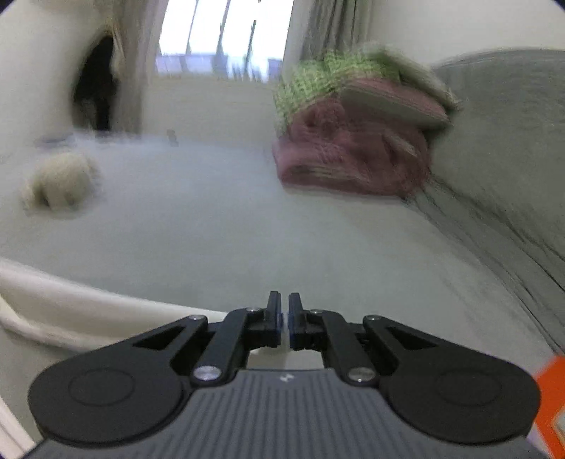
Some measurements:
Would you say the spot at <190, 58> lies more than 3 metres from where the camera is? nope
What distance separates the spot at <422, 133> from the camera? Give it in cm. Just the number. 79.2
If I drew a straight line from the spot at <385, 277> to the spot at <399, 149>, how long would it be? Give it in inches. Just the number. 21.0
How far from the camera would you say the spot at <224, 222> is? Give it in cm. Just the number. 48.9
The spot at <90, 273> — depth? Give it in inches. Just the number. 11.2
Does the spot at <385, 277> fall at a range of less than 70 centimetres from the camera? yep
